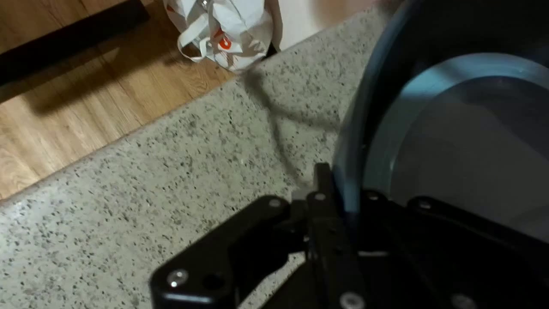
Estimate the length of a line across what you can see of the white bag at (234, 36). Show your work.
Real size ≈ 25.8 cm
Edges: (179, 36), (271, 36)
Size in the image = 271 − 179 = 92 px
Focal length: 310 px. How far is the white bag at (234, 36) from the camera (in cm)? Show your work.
Distance = focal length × real size ÷ size in the image = 310 × 25.8 ÷ 92 = 86.9 cm
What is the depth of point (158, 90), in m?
1.095
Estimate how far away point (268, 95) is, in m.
0.309
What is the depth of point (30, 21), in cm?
100.7
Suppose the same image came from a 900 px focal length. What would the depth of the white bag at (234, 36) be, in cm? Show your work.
Distance = focal length × real size ÷ size in the image = 900 × 25.8 ÷ 92 = 252.4 cm
